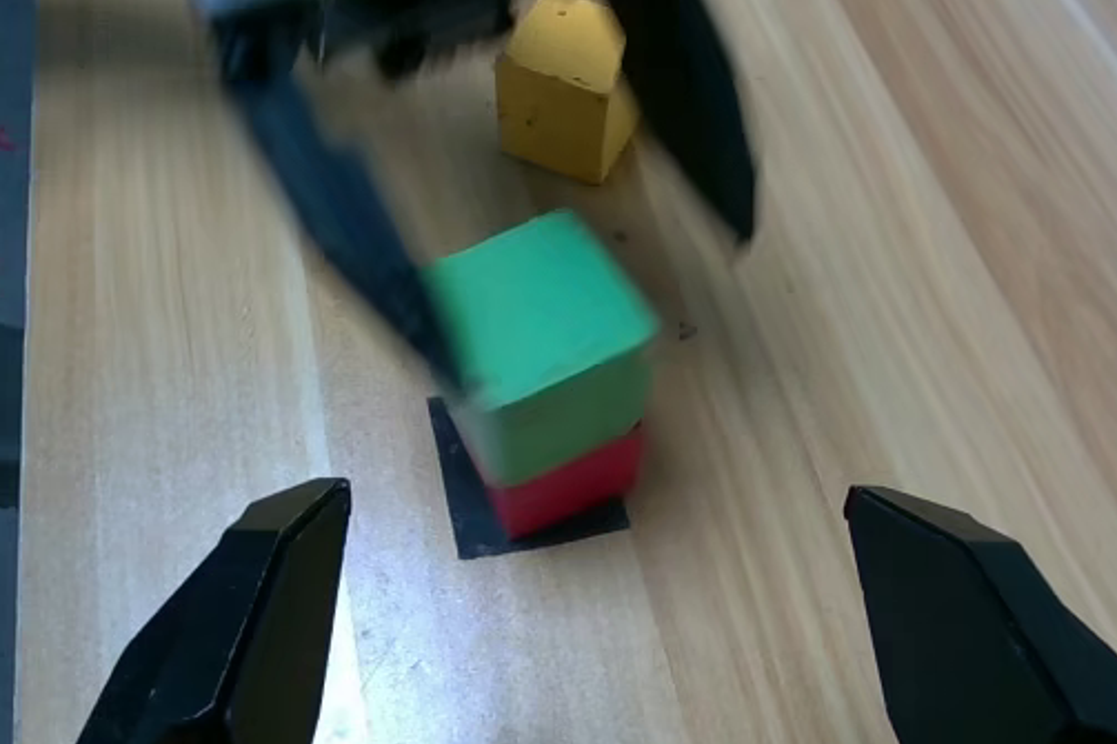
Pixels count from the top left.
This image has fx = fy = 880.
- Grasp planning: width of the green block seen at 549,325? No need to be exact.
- approximately 4 centimetres
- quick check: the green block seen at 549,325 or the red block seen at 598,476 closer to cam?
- the green block
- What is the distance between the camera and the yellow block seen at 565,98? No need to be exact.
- approximately 28 centimetres
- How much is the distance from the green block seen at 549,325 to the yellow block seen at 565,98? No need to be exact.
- approximately 13 centimetres
